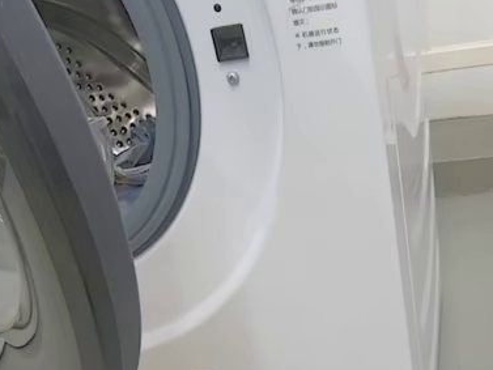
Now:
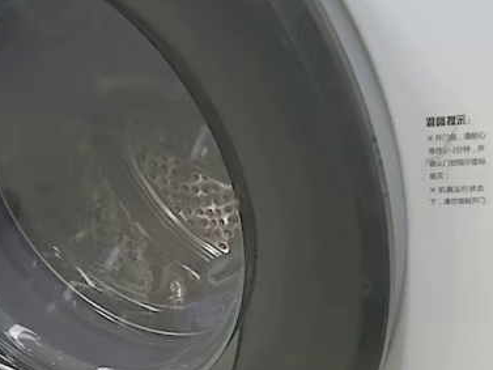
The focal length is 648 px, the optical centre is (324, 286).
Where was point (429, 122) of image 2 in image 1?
out of view
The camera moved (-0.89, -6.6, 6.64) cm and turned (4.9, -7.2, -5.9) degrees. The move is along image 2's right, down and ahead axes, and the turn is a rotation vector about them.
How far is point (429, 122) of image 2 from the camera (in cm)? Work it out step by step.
In image 1: out of view, so can't triangulate
Estimated depth ≈ 31.8 cm
